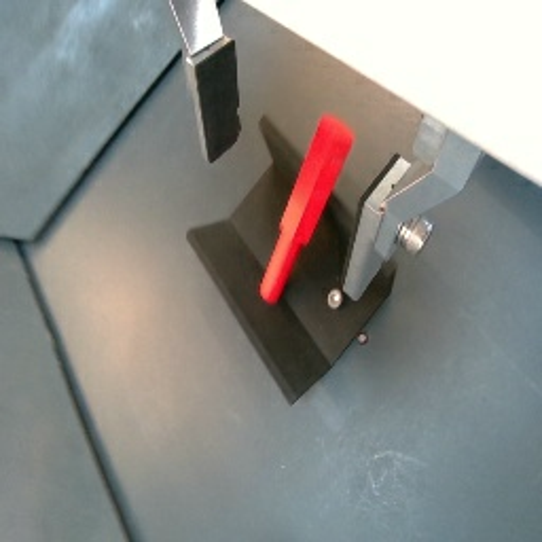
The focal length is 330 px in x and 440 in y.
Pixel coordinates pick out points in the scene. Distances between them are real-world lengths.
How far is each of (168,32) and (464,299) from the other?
0.312 m

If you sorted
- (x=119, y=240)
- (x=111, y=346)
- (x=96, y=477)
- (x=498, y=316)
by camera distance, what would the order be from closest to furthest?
(x=498, y=316) → (x=96, y=477) → (x=111, y=346) → (x=119, y=240)

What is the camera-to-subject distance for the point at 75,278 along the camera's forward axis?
1.030 feet

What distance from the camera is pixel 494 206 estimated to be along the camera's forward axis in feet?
0.727

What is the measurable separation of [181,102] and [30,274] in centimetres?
20.0

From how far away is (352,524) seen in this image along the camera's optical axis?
0.208 metres

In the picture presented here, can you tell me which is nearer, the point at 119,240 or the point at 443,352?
the point at 443,352

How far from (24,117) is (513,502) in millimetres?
440

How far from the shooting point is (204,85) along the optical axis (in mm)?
142

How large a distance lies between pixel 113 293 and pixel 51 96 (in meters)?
0.154

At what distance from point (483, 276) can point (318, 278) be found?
108 mm

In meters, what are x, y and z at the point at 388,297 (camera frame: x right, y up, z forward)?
(0.086, -0.014, 0.229)

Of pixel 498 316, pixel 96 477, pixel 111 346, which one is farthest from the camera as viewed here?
pixel 111 346

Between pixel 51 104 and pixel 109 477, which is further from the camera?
pixel 51 104

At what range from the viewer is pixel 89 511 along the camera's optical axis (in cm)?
24.1

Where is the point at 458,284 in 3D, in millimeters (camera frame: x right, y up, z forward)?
(129, -7, 218)

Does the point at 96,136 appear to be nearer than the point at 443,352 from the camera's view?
No

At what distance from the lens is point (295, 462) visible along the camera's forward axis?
0.738 feet

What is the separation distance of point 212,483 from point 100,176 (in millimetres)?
245

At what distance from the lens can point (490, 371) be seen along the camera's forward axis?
0.667ft

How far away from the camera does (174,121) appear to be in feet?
1.043

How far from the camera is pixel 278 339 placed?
21.7cm

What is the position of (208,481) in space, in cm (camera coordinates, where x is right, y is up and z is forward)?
(-4.1, -11.5, 23.9)
